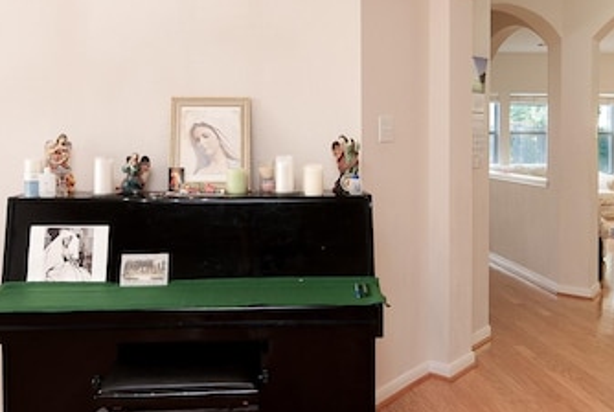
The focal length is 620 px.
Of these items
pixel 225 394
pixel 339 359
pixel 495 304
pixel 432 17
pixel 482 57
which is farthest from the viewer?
pixel 495 304

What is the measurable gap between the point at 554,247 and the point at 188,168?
370 cm

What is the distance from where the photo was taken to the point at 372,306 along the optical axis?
2.47m

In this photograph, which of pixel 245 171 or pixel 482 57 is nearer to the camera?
pixel 245 171

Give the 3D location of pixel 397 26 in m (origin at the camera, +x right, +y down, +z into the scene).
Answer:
(0.48, -0.95, 3.21)

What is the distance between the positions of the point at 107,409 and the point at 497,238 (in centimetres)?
493

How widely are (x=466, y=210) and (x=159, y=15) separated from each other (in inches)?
80.2

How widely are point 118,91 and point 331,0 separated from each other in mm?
1108

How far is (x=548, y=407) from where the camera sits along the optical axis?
331 cm

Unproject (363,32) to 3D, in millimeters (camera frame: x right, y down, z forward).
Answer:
(273, -851, 2973)

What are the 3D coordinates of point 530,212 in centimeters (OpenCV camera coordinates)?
(202, 4, 572)

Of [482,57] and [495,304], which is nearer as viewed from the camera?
[482,57]

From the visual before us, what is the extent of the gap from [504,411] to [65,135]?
254 centimetres

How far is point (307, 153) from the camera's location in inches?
118

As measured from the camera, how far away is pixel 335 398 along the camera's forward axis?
2735mm

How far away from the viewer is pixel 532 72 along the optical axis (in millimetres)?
10698

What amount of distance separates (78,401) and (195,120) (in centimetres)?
129

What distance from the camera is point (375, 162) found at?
3147mm

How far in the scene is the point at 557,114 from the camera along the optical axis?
5.22 m

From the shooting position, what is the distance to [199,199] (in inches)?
105

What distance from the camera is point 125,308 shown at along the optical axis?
2.40 meters

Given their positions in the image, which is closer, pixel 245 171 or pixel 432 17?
pixel 245 171

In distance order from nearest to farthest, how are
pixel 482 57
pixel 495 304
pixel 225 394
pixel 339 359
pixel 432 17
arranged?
1. pixel 225 394
2. pixel 339 359
3. pixel 432 17
4. pixel 482 57
5. pixel 495 304
